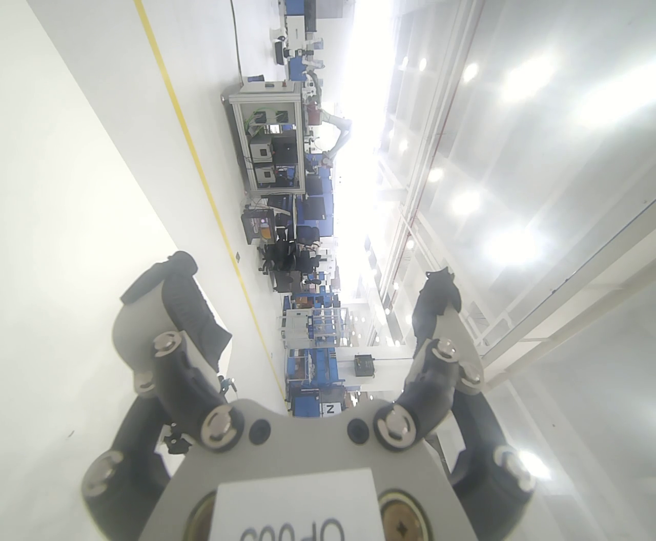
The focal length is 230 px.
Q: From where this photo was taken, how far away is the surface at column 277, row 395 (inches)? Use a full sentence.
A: The surface at column 277, row 395 is at a depth of 206.6 in.
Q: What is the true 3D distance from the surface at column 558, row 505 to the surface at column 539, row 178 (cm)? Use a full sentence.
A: The distance of the surface at column 558, row 505 from the surface at column 539, row 178 is about 559.0 cm.
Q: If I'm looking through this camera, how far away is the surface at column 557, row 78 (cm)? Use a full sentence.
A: The surface at column 557, row 78 appears at a camera distance of 318.3 cm.
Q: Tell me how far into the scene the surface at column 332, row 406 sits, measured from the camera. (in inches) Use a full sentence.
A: The z-distance from the camera to the surface at column 332, row 406 is 227.8 in.
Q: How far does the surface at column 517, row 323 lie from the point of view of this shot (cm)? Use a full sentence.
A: The distance between the lens and the surface at column 517, row 323 is 435.1 cm.
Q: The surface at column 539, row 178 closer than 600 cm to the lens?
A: Yes
